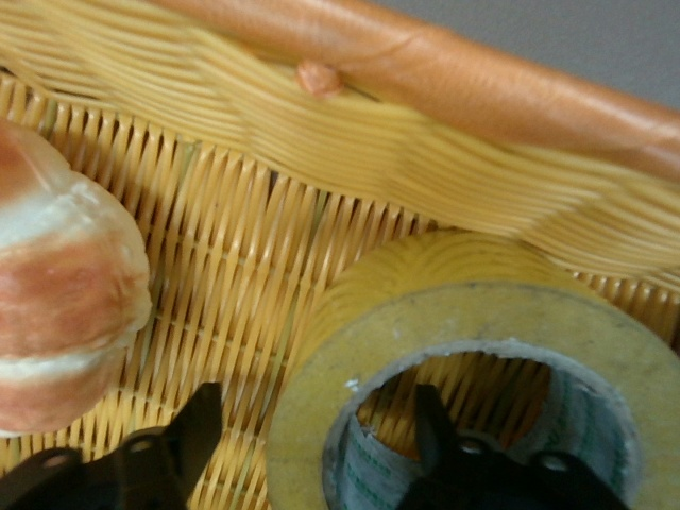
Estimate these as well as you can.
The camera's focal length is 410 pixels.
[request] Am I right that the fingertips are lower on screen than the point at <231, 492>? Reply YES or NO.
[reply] NO.
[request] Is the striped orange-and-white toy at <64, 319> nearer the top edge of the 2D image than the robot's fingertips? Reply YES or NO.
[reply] YES.
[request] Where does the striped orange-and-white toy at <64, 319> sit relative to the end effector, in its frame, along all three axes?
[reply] Left: 5.9 centimetres, then up: 5.3 centimetres, then back: 5.8 centimetres.
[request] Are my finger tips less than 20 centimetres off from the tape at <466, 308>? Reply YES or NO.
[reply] YES.
